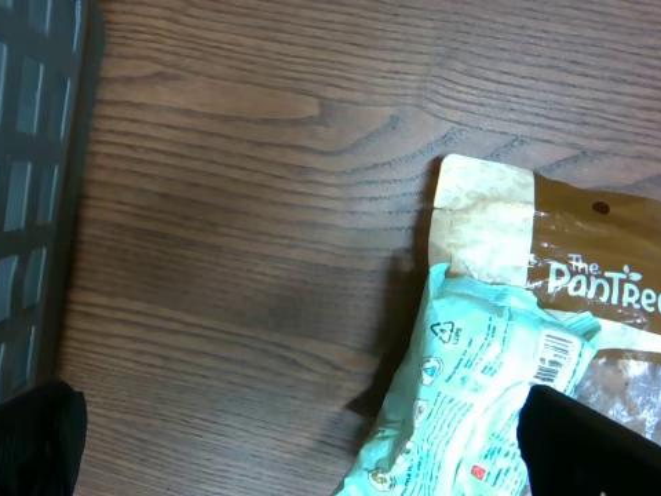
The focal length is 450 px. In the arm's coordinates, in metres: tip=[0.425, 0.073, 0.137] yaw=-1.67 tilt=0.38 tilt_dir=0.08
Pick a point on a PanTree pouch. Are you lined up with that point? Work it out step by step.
PanTree pouch: pixel (616, 255)
Spot straight below the gripper: (308, 289)
Error right in the image ≈ 0.136 m
Error up in the image ≈ 0.025 m
Image right, in the arm's axes = (cos(yaw), sin(yaw)) = (cos(-1.67), sin(-1.67)) = (-0.099, -0.995)
Image up, in the arm's axes = (-sin(yaw), cos(yaw)) = (0.995, -0.099)
Move = error right * image right + error up * image up = 0.136 * (-0.099, -0.995) + 0.025 * (0.995, -0.099) = (0.011, -0.138) m
New position = tip + move = (0.425, 0.073) + (0.011, -0.138) = (0.436, -0.065) m
Distance to move = sqrt(0.011^2 + (-0.138)^2) = 0.138 m
Lined up (within 0.02 m)? 0.138 >= 0.02, so no
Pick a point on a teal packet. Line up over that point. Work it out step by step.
Teal packet: pixel (490, 346)
Spot straight below the gripper: (308, 289)
Error right in the image ≈ 0.076 m
Error up in the image ≈ -0.012 m
Image right, in the arm's axes = (cos(yaw), sin(yaw)) = (cos(-1.67), sin(-1.67)) = (-0.099, -0.995)
Image up, in the arm's axes = (-sin(yaw), cos(yaw)) = (0.995, -0.099)
Move = error right * image right + error up * image up = 0.076 * (-0.099, -0.995) + (-0.012) * (0.995, -0.099) = (-0.019, -0.074) m
New position = tip + move = (0.425, 0.073) + (-0.019, -0.074) = (0.406, -0.001) m
Distance to move = sqrt((-0.019)^2 + (-0.074)^2) = 0.076 m
Lined up to begin with (within 0.02 m)? 0.076 >= 0.02, so no
